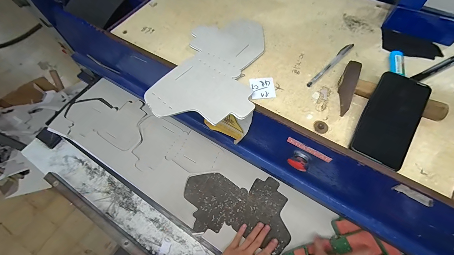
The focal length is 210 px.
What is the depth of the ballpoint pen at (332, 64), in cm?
42.1
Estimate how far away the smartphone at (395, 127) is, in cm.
33.9
